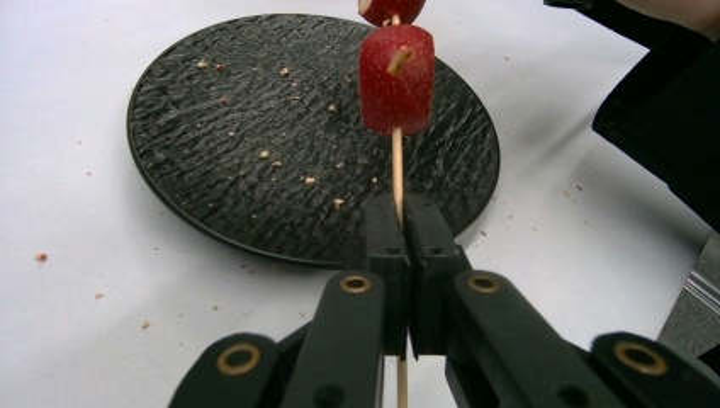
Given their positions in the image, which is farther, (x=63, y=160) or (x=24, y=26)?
(x=24, y=26)

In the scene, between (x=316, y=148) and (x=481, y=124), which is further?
(x=481, y=124)

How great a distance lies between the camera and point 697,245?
9.16 inches

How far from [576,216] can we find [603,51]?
25.4 centimetres

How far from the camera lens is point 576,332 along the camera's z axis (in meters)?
0.181

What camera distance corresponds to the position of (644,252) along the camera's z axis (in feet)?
0.727

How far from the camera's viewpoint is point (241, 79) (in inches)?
9.13

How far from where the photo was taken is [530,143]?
0.268m

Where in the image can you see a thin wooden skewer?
(394, 167)

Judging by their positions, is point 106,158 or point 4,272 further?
point 106,158

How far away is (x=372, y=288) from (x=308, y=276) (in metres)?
0.108

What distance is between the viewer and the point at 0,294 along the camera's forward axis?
0.477 ft

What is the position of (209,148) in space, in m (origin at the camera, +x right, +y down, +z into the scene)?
(-0.079, -0.029, 0.192)

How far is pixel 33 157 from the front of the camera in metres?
0.185

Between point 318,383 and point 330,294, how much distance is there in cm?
2.0

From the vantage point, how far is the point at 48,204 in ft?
0.562

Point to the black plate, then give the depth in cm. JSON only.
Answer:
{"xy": [255, 128], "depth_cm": 21.1}

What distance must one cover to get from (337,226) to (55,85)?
0.631ft

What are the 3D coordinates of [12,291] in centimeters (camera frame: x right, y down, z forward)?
(-13.9, 3.5, 14.7)
